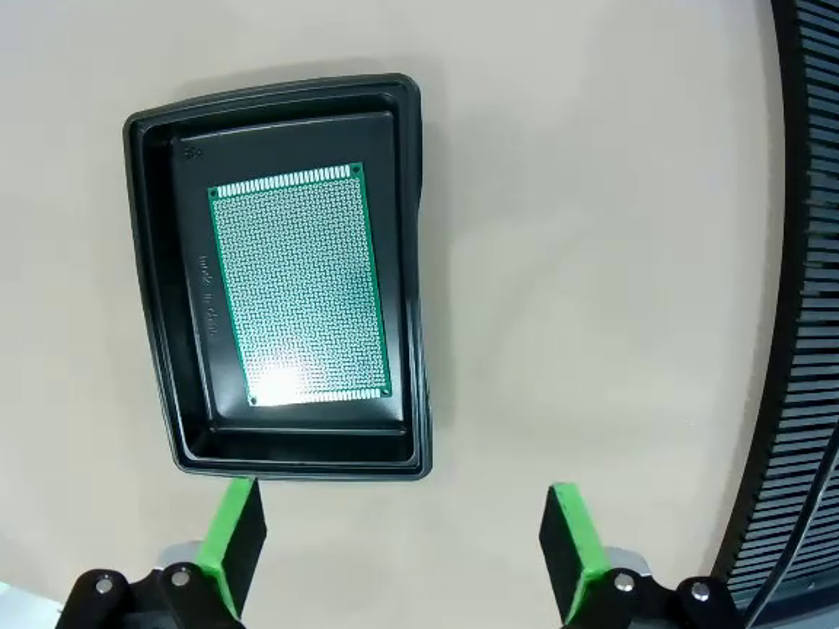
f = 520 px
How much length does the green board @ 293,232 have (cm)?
~11.9 centimeters
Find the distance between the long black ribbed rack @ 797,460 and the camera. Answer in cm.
~24.1 centimeters
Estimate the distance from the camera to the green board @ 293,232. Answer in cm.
~24.9 centimeters
